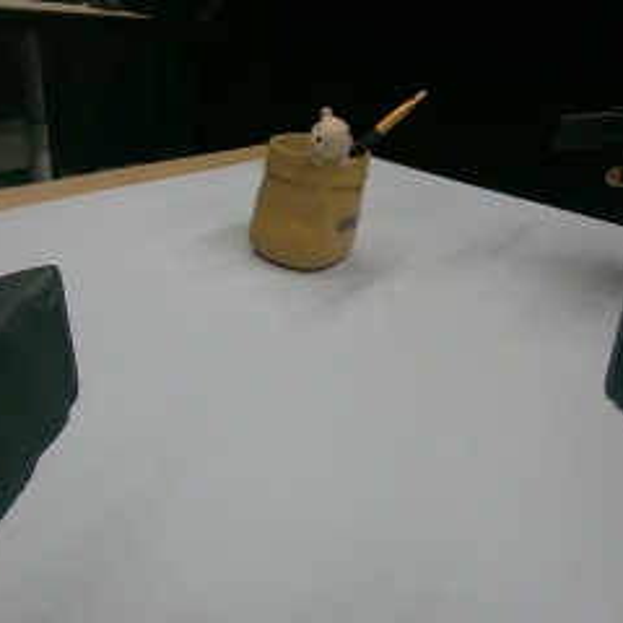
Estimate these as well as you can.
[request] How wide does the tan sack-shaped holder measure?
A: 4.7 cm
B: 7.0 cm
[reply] B
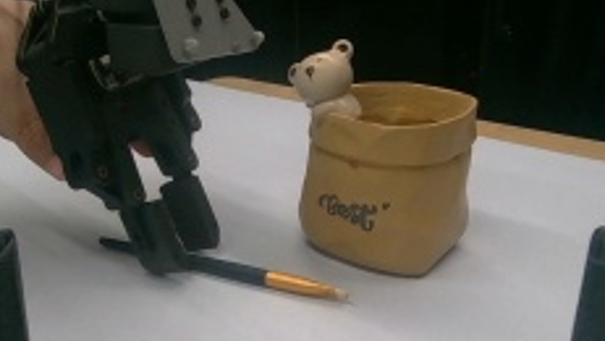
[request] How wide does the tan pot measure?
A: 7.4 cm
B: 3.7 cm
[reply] A
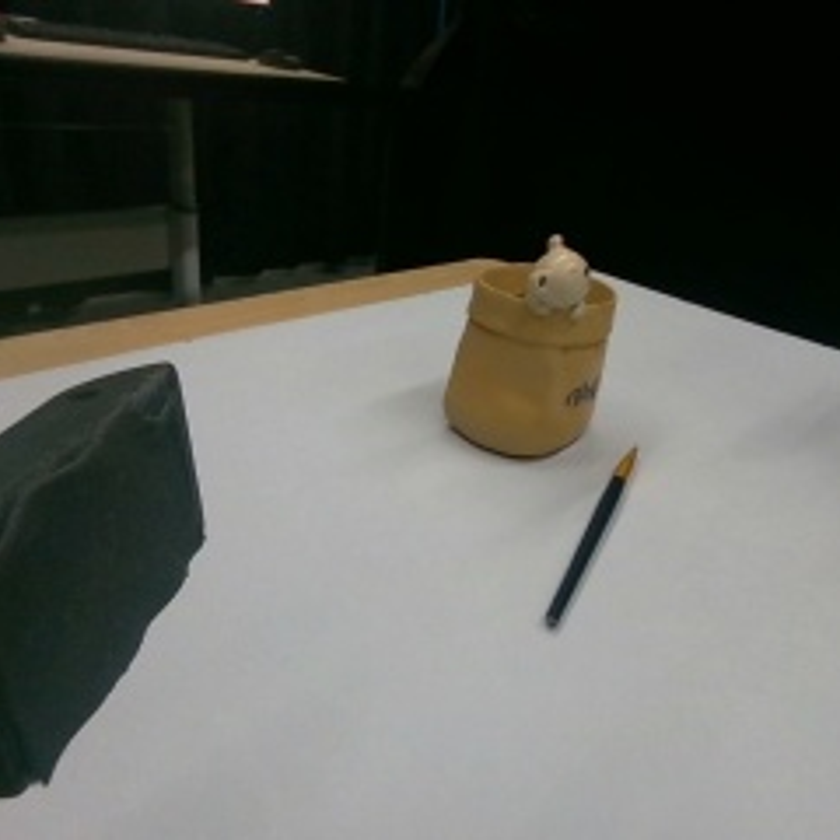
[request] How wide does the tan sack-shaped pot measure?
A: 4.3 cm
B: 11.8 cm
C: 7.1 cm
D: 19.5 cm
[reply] C
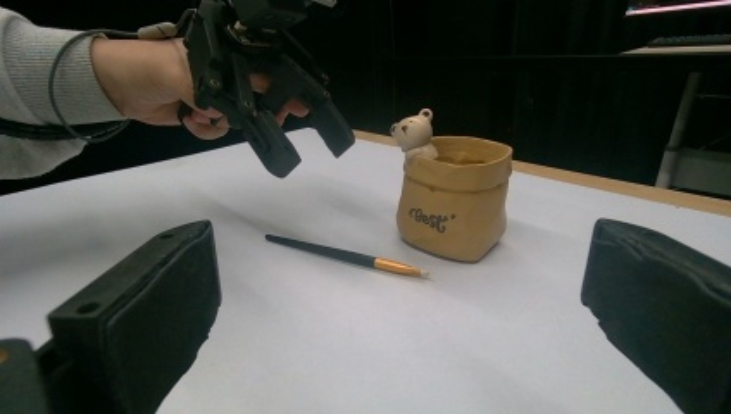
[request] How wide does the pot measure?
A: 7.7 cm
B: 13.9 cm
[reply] A
